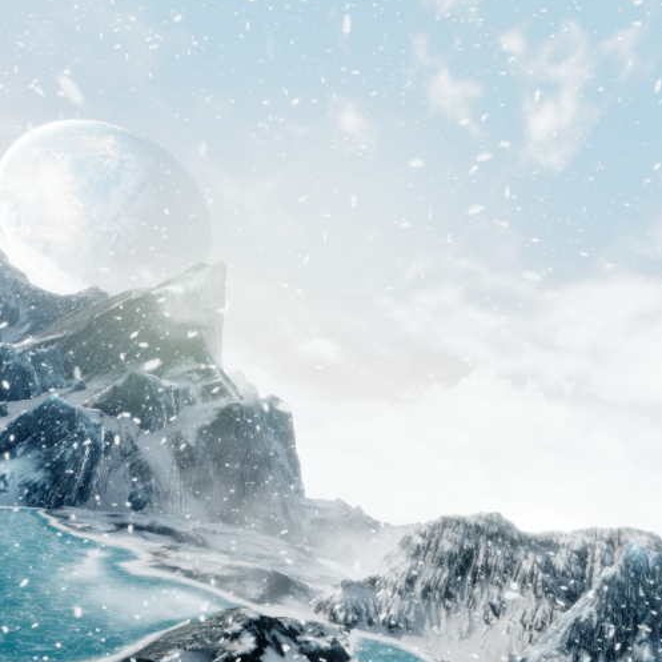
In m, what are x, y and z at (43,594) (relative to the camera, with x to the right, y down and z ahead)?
(-8.03, 7.47, 12.22)

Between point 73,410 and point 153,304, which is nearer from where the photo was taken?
point 73,410

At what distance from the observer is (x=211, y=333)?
2257 inches

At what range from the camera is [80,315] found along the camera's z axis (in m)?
56.5

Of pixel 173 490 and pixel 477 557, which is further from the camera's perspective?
pixel 173 490

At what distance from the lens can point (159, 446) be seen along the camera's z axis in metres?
34.0

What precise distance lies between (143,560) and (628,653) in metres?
17.6

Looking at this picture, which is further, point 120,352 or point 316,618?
point 120,352

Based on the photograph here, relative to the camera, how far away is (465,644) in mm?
14382

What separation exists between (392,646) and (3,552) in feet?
45.9

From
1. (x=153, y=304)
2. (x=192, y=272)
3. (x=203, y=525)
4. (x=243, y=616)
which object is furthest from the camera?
(x=192, y=272)

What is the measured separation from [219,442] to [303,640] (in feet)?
90.5

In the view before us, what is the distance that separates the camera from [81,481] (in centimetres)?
2692

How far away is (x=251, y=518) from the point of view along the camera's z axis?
3415cm

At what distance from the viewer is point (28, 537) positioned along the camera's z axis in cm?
1818

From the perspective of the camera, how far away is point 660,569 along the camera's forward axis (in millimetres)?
14110

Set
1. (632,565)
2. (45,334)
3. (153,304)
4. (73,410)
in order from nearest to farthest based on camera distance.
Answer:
(632,565), (73,410), (45,334), (153,304)

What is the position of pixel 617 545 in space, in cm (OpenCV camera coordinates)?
(1292, 972, 1774)

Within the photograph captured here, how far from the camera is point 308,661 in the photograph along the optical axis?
10397 millimetres

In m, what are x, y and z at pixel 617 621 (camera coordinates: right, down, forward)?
(9.24, 9.40, 12.56)

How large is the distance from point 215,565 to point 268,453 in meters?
23.6

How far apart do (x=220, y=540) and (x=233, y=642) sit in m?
17.9

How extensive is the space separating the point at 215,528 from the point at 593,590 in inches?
909
